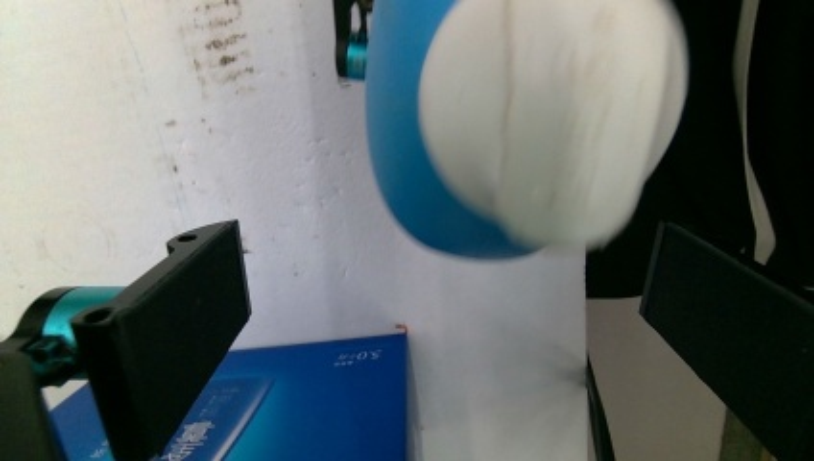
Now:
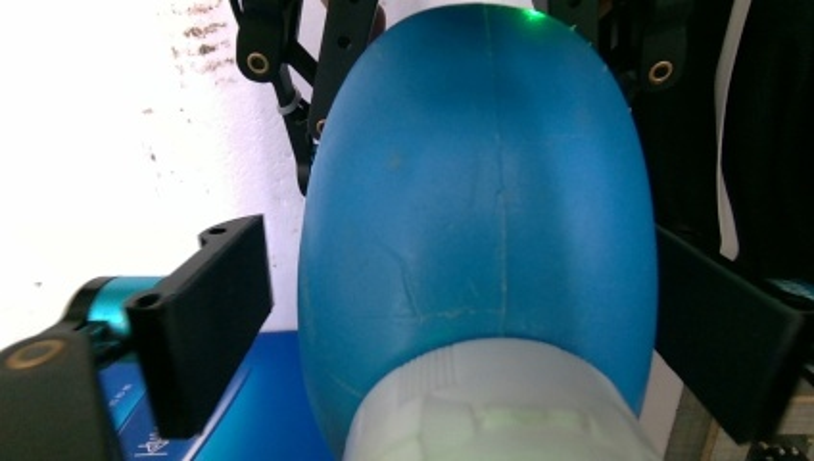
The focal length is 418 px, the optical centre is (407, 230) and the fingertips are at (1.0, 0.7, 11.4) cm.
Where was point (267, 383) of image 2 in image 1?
[294, 391]
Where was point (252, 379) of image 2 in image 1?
[277, 388]
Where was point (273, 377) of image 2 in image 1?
[300, 386]
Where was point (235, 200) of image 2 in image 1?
[254, 209]
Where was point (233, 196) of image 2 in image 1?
[252, 205]
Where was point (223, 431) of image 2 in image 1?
[250, 437]
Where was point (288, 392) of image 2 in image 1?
[317, 399]
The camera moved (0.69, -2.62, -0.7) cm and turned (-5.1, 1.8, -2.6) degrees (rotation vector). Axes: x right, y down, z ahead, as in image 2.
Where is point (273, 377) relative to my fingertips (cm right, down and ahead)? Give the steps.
Match in image 1: (300, 386)
Lens distortion: small
Corrected for the turn = (300, 386) rotated by (5.1, -1.8, 2.6) degrees = (283, 341)
Shift in y = 341 - 377 = -36 px
Pixels from centre = 341 - 230 = 111 px
Depth = (focal length * move down - pixels from centre * move ahead) / shift = (418 * (-2.62) - 111 * (-0.7)) / (-36) = (-1095.16 - (-77.7)) / (-36) = -1017.46 / (-36) = 28.3 cm
Right of the camera = (x - centre x) * depth / focal length = (273 - 407) * 28.3 / 418 = -9.1 cm
Down from the camera = (y - centre y) * depth / focal length = (377 - 230) * 28.3 / 418 = 10.0 cm
Offset = (right, down, depth) - fingertips = (-9.1, 10.0, 28.3) - (1.0, 0.7, 11.4) = (-10.1, 9.3, 16.9) cm
If I closed now, would that point be between the fingertips? no
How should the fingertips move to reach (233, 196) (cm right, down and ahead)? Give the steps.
Match in image 1: (252, 205)
Lens distortion: small
Corrected for the turn = (252, 205) rotated by (5.1, -1.8, 2.6) degrees = (237, 159)
Shift in y = 159 - 196 = -37 px
Pixels from centre = 159 - 230 = -71 px
Depth = (focal length * move down - pixels from centre * move ahead) / shift = (418 * (-2.62) - (-71) * (-0.7)) / (-37) = (-1095.16 - 49.7) / (-37) = -1144.86 / (-37) = 30.9 cm
Right of the camera = (x - centre x) * depth / focal length = (233 - 407) * 30.9 / 418 = -12.9 cm
Down from the camera = (y - centre y) * depth / focal length = (196 - 230) * 30.9 / 418 = -2.5 cm
Offset = (right, down, depth) - fingertips = (-12.9, -2.5, 30.9) - (1.0, 0.7, 11.4) = (-13.9, -3.2, 19.5) cm
If I closed now, would that point be between the fingertips? no
